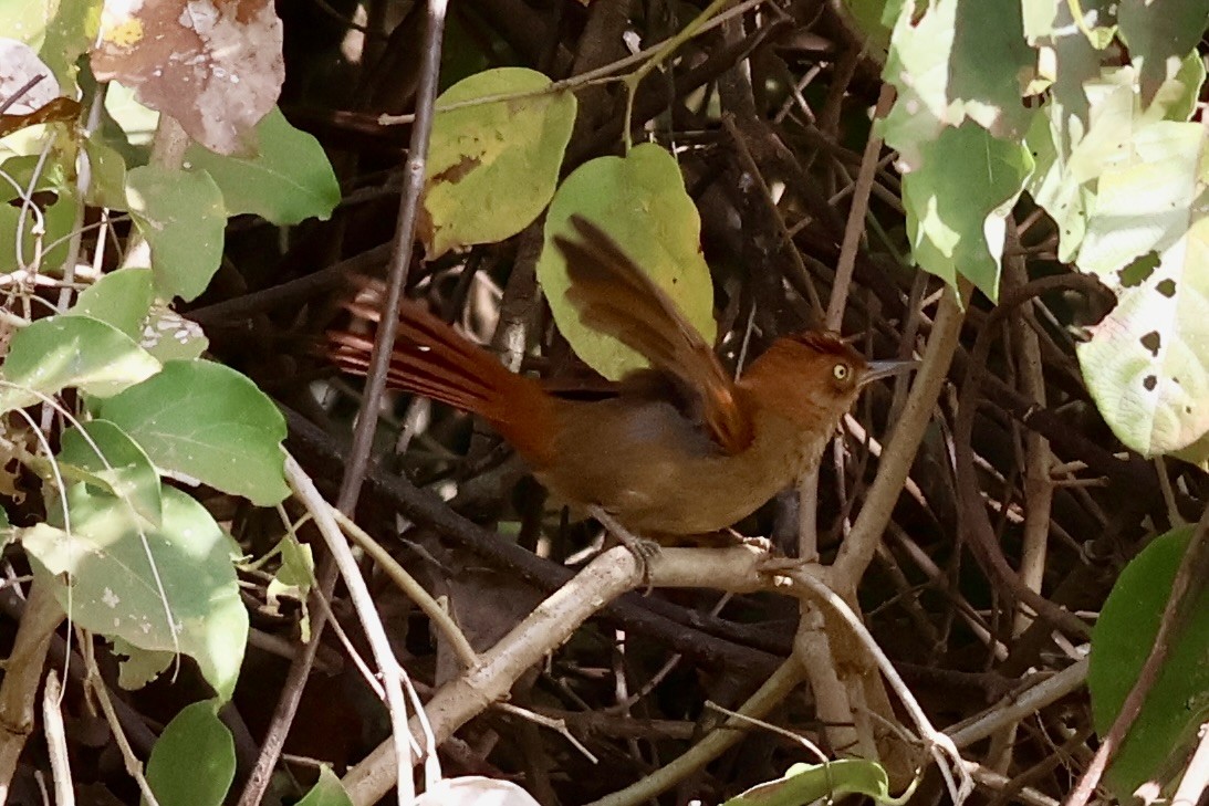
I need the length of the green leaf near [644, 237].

Roughly 0.075 m.

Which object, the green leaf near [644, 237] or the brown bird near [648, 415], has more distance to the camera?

The brown bird is the more distant one.

